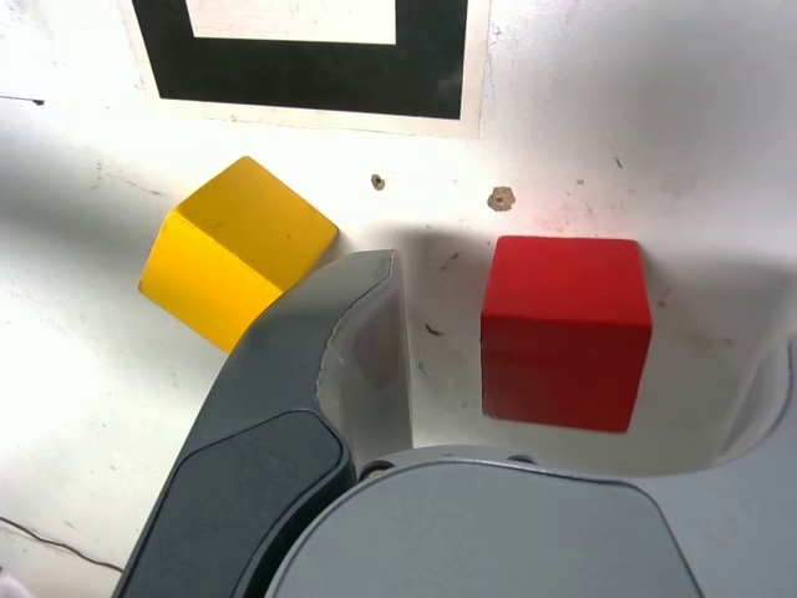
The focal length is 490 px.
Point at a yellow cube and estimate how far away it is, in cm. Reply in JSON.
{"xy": [244, 237], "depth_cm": 14.0}
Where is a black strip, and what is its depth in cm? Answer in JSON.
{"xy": [411, 77], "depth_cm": 13.2}
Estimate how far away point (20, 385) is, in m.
0.310
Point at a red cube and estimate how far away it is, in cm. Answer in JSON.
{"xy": [565, 312], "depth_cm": 11.9}
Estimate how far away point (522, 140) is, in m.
0.133
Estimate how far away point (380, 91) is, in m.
0.136
